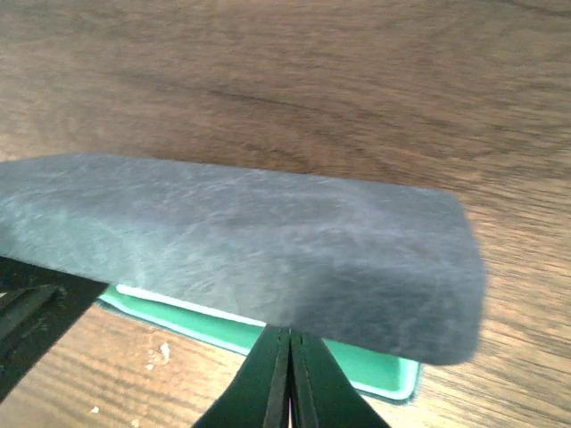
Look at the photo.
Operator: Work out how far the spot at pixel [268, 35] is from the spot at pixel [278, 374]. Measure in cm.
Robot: 12.6 centimetres
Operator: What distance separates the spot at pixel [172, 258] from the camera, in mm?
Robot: 69 millimetres
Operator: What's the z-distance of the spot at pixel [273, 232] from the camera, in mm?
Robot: 67 millimetres
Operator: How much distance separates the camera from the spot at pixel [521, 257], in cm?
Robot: 12.1 centimetres
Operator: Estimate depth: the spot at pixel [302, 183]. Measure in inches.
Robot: 4.0 inches
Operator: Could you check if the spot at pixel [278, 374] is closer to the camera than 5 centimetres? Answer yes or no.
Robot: No
